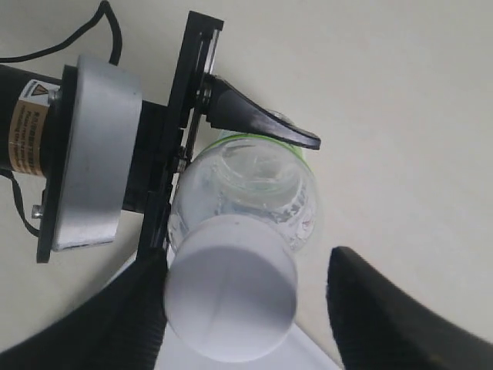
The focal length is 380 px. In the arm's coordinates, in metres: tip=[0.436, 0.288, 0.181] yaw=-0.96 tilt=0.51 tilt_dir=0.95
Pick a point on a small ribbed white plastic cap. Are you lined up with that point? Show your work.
Small ribbed white plastic cap: at (232, 296)
Going straight down, the gripper lands at: (250, 275)
Gap right in the picture ≈ -0.001 m
Gap up in the picture ≈ -0.001 m
Picture right, in the arm's axes = (cos(yaw), sin(yaw)) = (cos(-0.96), sin(-0.96)) = (0.574, -0.819)
Picture up, in the arm's axes = (-sin(yaw), cos(yaw)) = (0.819, 0.574)
Move = gap right × picture right + gap up × picture up = -0.001 × (0.574, -0.819) + (-0.001) × (0.819, 0.574) = (-0.001, 0.000) m
Goal = tip + move = (0.436, 0.288) + (-0.001, 0.000) = (0.435, 0.288) m
Distance to move = √((-0.001)² + 0.000²) = 0.001 m
Lined up (within 0.02 m)? 0.001 < 0.02, so yes
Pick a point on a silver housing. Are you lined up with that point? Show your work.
Silver housing: at (88, 154)
Going straight down, the gripper lands at: (250, 275)
Gap right in the picture ≈ -0.054 m
Gap up in the picture ≈ 0.038 m
Picture right, in the arm's axes = (cos(yaw), sin(yaw)) = (cos(-0.96), sin(-0.96)) = (0.574, -0.819)
Picture up, in the arm's axes = (-sin(yaw), cos(yaw)) = (0.819, 0.574)
Move = gap right × picture right + gap up × picture up = -0.054 × (0.574, -0.819) + 0.038 × (0.819, 0.574) = (0.000, 0.066) m
Goal = tip + move = (0.436, 0.288) + (0.000, 0.066) = (0.436, 0.354) m
Distance to move = √(0.000² + 0.066²) = 0.066 m
Lined up (within 0.02 m)? 0.066 ≥ 0.02, so no
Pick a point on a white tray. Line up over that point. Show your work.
White tray: at (312, 358)
Going straight down, the gripper lands at: (250, 275)
Gap right in the picture ≈ 0.020 m
Gap up in the picture ≈ -0.091 m
Picture right, in the arm's axes = (cos(yaw), sin(yaw)) = (cos(-0.96), sin(-0.96)) = (0.574, -0.819)
Picture up, in the arm's axes = (-sin(yaw), cos(yaw)) = (0.819, 0.574)
Move = gap right × picture right + gap up × picture up = 0.020 × (0.574, -0.819) + (-0.091) × (0.819, 0.574) = (-0.063, -0.069) m
Goal = tip + move = (0.436, 0.288) + (-0.063, -0.069) = (0.373, 0.219) m
Distance to move = √((-0.063)² + (-0.069)²) = 0.093 m
Lined up before moving (within 0.02 m)? 0.093 ≥ 0.02, so no
